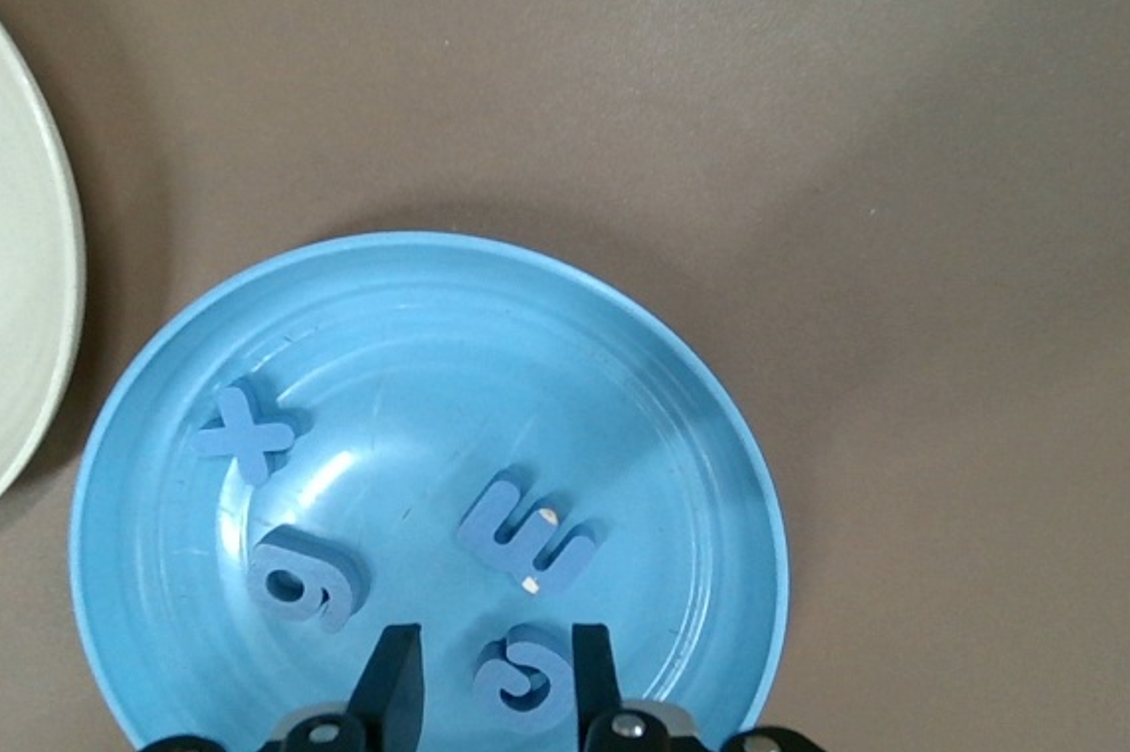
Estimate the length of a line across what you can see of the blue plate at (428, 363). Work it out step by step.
True span ≈ 19.4 cm
Edges: (111, 396), (766, 691)
Span in the image = √((766 - 111)² + (691 - 396)²) = 718 px
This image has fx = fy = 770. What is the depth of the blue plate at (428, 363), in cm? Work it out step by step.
Distance = focal length × true span / span in the image = 770 × 19.4 / 718 = 20.8 cm
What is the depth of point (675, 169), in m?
0.210
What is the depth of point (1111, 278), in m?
0.212
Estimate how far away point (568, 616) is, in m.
0.234
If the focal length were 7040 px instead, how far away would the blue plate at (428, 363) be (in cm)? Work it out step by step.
Distance = focal length × true span / span in the image = 7040 × 19.4 / 718 = 190.2 cm
